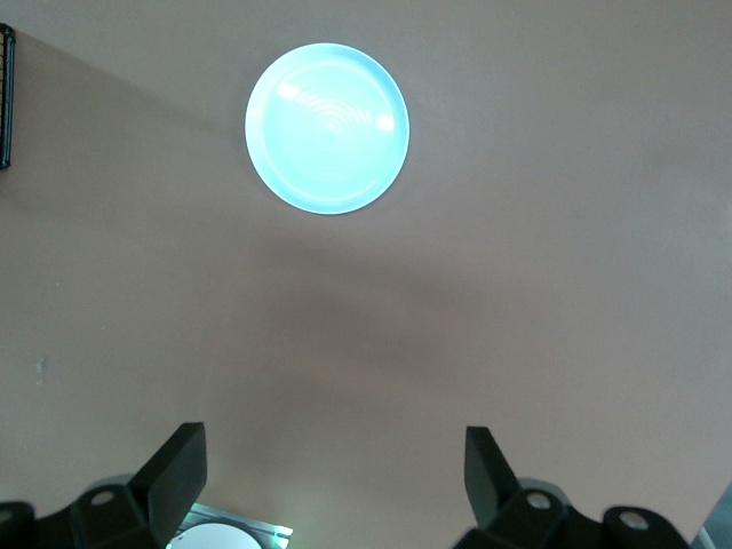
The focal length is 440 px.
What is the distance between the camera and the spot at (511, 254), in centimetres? 55 centimetres
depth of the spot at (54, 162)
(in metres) 0.52 metres
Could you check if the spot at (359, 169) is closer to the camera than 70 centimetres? Yes
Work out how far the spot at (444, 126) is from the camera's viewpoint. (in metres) 0.51 metres
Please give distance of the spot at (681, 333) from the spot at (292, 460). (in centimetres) 56 centimetres
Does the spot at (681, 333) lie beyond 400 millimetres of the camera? Yes
